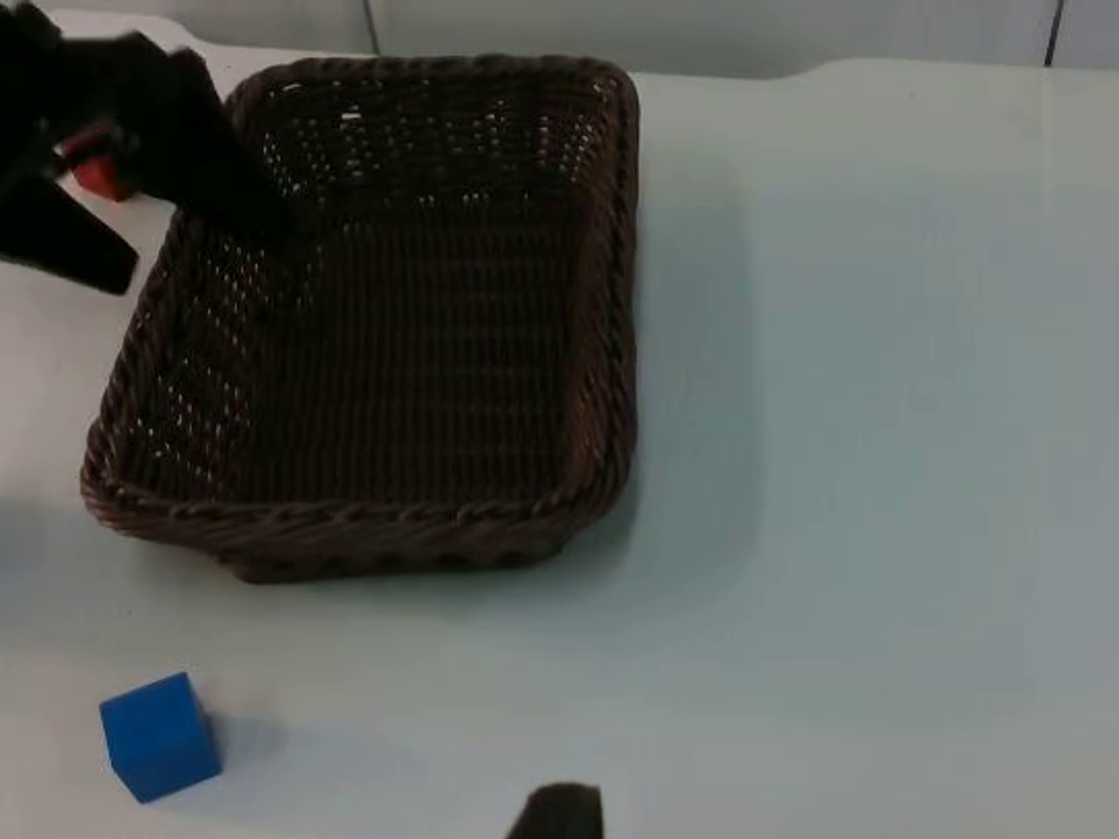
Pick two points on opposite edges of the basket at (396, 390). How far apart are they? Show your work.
Real size ≈ 18.9 cm
Edge pixels: (132, 318), (631, 318)
Size in the image = 631 - 132 = 499 px
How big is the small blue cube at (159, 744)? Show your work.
Real size ≈ 3.6 cm
Edge pixels: (138, 690), (176, 788)
Size in the image = √((176 - 138)² + (788 - 690)²) = 105 px
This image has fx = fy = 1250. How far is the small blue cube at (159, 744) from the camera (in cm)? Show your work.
Depth = focal length × real size / size in the image = 1250 × 3.6 / 105 = 42.9 cm
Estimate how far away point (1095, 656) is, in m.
0.457
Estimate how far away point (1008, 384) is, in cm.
54.9
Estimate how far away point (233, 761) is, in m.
0.439
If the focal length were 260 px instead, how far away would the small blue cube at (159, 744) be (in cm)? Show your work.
Depth = focal length × real size / size in the image = 260 × 3.6 / 105 = 8.9 cm
